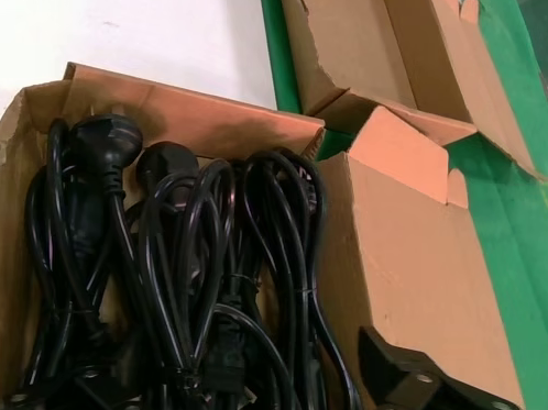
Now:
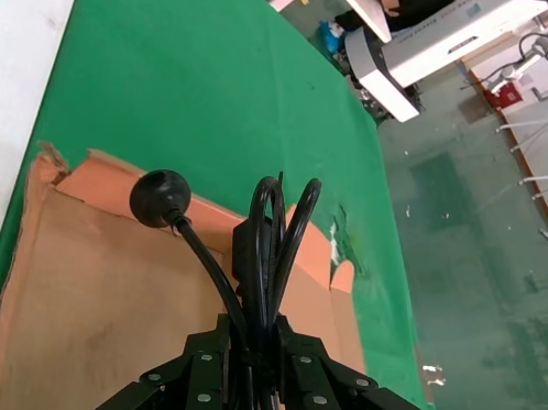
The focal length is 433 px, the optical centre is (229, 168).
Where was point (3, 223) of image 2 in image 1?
out of view
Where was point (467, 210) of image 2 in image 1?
out of view
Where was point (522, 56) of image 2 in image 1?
out of view
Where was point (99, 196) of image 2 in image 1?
out of view
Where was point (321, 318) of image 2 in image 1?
[458, 28]
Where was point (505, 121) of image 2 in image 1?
out of view
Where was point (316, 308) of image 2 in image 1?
[453, 20]
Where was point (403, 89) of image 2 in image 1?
out of view
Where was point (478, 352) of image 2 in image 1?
out of view
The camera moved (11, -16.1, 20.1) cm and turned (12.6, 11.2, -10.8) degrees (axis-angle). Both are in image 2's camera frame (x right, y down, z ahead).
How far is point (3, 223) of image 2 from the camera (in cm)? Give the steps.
In image 1: out of view, so can't triangulate
Estimated depth ≈ 27.0 cm
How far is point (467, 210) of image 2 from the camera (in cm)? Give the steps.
In image 1: out of view, so can't triangulate
Estimated depth ≈ 422.5 cm
